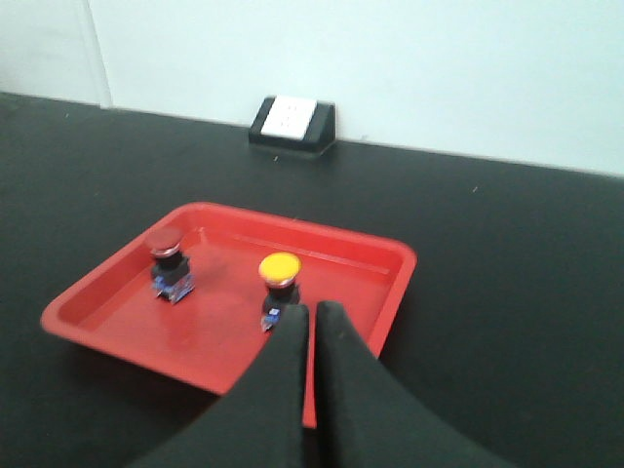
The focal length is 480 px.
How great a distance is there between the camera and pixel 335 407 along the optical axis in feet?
0.26

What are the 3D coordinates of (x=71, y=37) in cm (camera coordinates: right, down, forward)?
(-54.0, -41.0, 109.3)

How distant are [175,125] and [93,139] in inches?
6.38

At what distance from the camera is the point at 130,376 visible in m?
0.45

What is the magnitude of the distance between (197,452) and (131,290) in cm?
53.0

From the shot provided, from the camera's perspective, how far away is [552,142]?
0.79 m

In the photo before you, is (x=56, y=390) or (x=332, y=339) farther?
(x=56, y=390)

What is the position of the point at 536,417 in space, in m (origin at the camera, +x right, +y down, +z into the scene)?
(0.185, 0.164, 0.402)

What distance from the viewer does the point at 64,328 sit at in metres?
0.46

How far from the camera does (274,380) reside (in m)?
0.08

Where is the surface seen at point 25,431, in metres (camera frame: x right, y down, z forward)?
(-0.237, 0.176, 0.403)

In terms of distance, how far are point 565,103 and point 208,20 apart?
64.9cm

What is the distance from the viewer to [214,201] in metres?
0.74

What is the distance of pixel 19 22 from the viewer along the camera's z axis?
1134 millimetres

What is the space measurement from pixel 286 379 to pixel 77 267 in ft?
1.93

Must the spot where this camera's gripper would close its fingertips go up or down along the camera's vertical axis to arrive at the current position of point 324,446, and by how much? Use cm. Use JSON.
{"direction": "down", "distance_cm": 1.8}

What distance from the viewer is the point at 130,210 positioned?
720mm

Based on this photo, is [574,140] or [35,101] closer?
[574,140]

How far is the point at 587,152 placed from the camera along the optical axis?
2.541 ft

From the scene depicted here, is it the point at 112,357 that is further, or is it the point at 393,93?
the point at 393,93

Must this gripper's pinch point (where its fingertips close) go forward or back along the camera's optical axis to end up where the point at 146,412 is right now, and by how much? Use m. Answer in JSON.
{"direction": "forward", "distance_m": 0.295}

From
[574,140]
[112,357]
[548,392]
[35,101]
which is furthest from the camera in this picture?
[35,101]

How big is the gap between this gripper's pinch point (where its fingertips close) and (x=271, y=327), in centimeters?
37.6

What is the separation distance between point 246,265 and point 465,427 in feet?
0.99

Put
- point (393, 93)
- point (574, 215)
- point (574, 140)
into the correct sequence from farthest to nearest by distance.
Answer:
point (393, 93) → point (574, 140) → point (574, 215)

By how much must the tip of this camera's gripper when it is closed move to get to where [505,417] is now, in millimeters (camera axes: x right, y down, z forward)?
(159, 134, 282)
